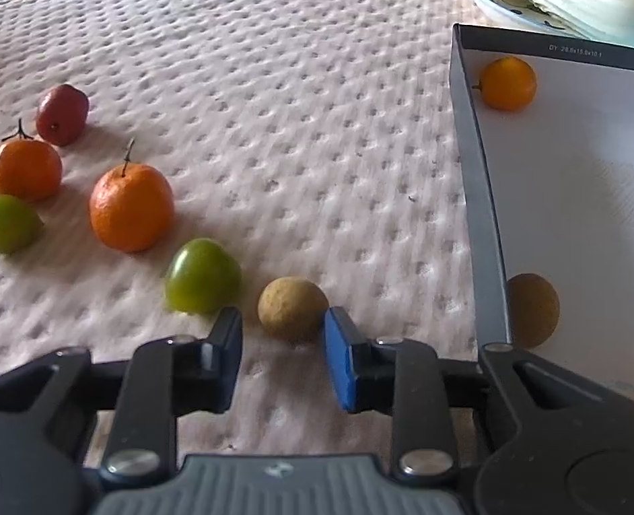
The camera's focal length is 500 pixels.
How far does the spot at [91, 227] lie from the point of view of this shot? (in cm) No need to be exact.
22
depth of the spot at [330, 252]
(in cm) No need to be exact.
21
How far do you reckon the spot at [41, 316] is from the spot at [330, 252]? (in cm) No need to be exact.
13
